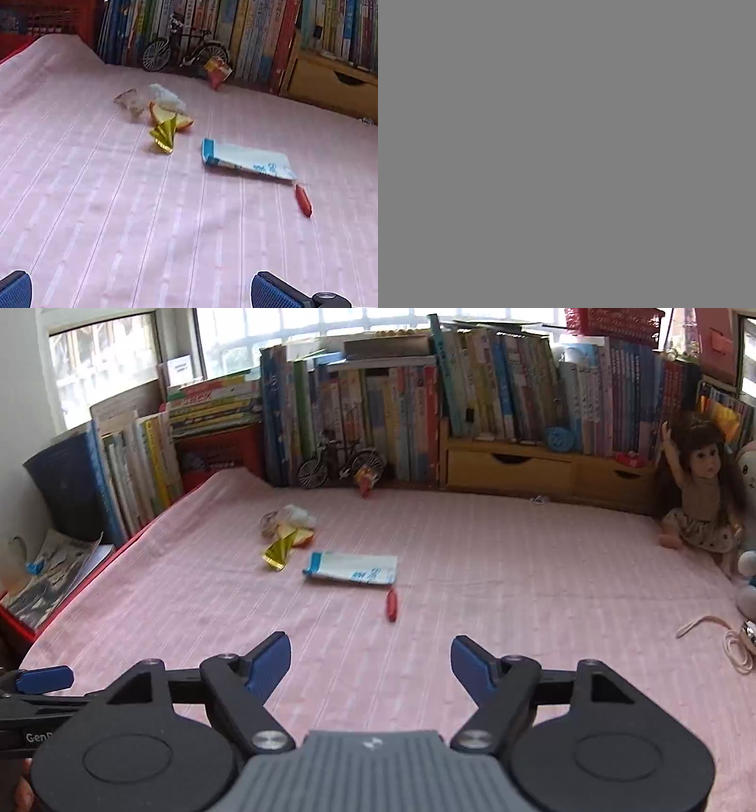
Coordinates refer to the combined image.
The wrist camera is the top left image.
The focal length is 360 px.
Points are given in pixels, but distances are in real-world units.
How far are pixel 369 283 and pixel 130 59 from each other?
54.6 cm

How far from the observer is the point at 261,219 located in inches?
14.50

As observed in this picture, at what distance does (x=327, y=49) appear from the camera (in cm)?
68.6

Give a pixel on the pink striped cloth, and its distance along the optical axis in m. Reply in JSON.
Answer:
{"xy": [98, 231], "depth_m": 0.312}

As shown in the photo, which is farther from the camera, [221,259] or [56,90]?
[56,90]

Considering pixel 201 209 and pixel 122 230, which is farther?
pixel 201 209

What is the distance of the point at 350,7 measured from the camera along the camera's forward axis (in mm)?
640

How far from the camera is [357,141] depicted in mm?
588

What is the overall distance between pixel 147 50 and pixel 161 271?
436 millimetres

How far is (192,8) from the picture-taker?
64.0cm

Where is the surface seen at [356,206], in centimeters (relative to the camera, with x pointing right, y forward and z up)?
(21.8, 42.4, -6.2)

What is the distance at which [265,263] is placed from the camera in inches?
12.57

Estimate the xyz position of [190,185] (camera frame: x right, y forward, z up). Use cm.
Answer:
(0.1, 39.2, -3.4)

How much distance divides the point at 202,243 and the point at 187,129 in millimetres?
201

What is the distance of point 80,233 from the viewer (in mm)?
306

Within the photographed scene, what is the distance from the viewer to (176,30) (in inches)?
25.68

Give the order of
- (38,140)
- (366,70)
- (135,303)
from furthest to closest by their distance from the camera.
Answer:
(366,70) > (38,140) > (135,303)

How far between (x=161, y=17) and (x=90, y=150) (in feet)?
1.14
